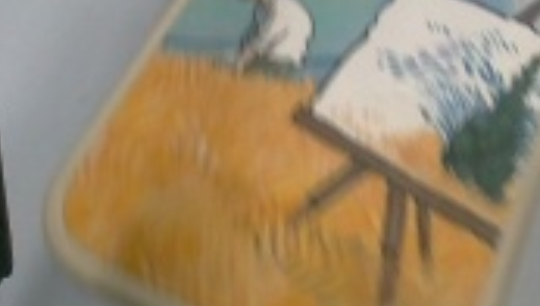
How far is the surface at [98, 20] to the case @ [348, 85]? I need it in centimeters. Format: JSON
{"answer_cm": 16.6}

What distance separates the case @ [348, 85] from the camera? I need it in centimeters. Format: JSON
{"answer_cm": 13.2}

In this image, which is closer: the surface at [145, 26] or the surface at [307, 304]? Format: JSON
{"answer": "surface at [307, 304]"}

